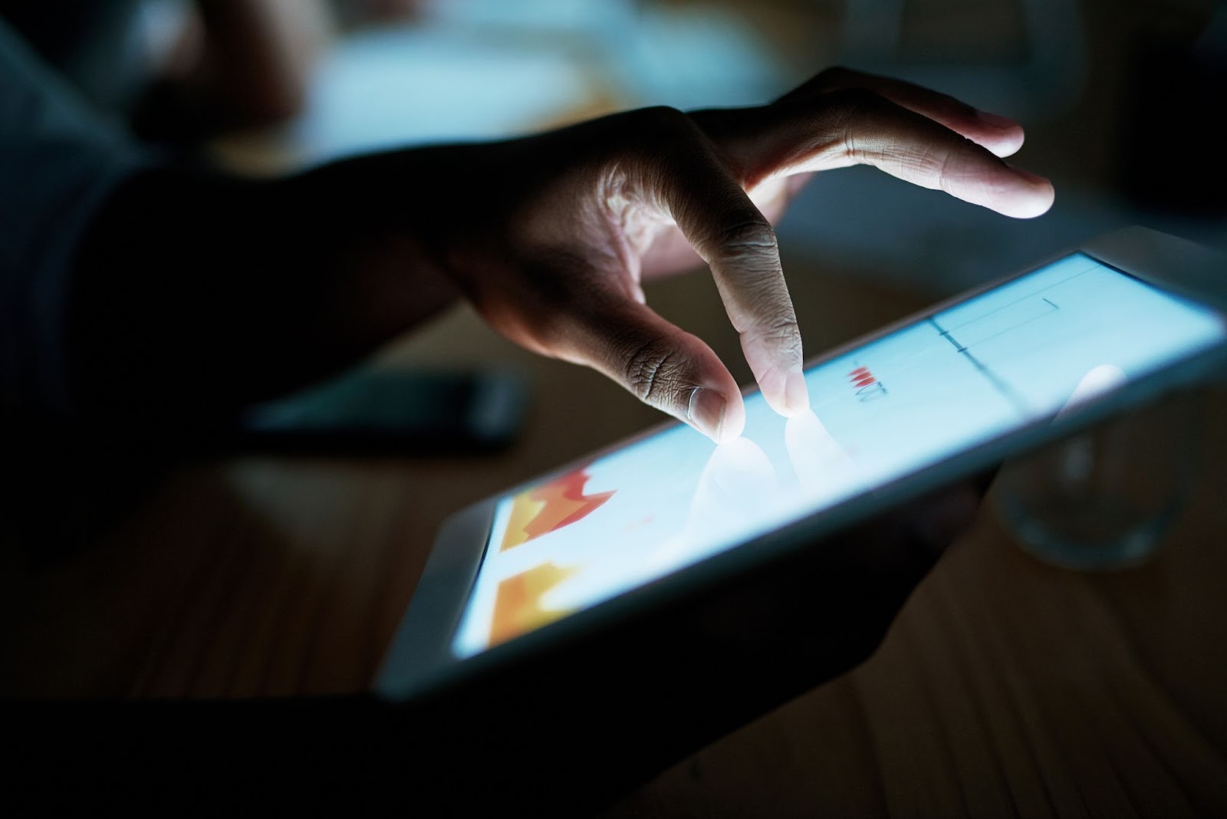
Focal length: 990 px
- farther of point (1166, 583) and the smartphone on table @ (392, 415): smartphone on table @ (392, 415)
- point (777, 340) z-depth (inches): 11.0
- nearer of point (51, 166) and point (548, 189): point (548, 189)
